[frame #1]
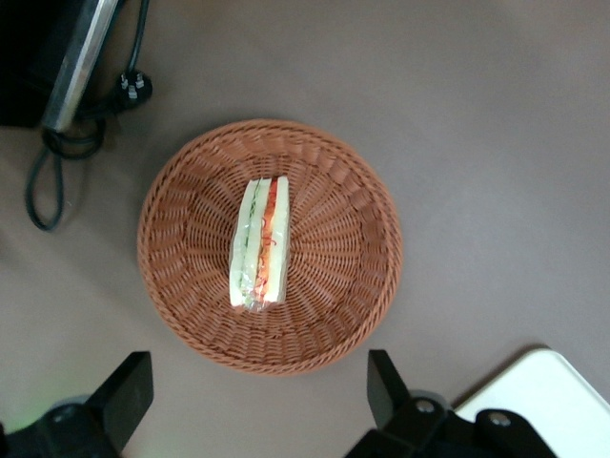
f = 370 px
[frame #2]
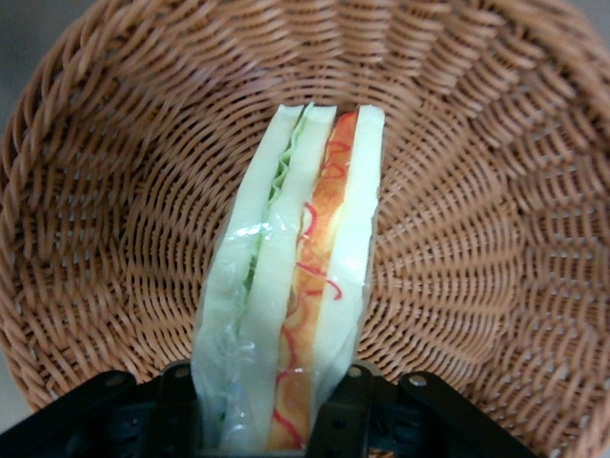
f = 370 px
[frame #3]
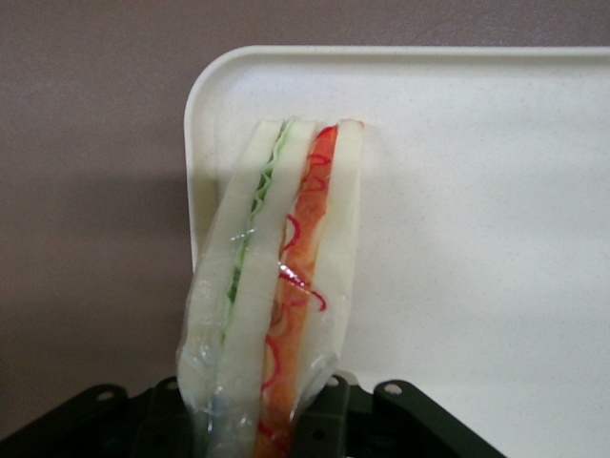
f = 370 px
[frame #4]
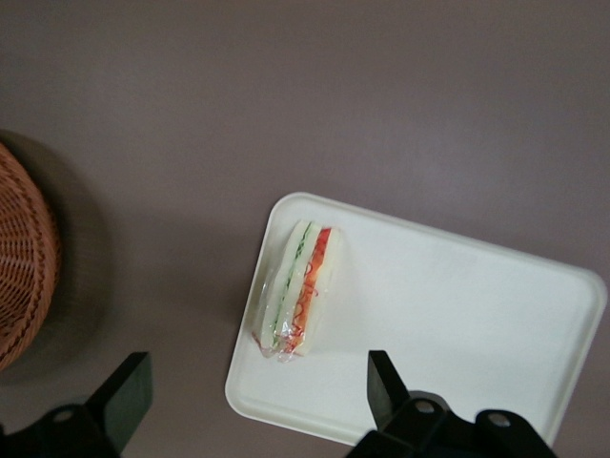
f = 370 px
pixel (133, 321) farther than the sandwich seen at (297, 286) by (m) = 0.061
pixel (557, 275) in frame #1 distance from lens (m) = 0.461
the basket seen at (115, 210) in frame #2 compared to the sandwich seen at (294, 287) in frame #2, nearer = sandwich
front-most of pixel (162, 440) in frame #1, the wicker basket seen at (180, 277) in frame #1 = wicker basket seen at (180, 277) in frame #1
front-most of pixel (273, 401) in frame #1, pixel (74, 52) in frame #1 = pixel (74, 52) in frame #1
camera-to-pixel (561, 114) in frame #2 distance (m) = 0.149
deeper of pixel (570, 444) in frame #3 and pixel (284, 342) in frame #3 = pixel (570, 444) in frame #3
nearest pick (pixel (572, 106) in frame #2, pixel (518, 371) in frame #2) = pixel (572, 106) in frame #2
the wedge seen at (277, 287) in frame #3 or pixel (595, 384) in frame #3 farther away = pixel (595, 384) in frame #3
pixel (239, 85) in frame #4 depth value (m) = 0.393
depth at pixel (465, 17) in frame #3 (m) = 0.161
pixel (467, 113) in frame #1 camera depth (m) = 0.424
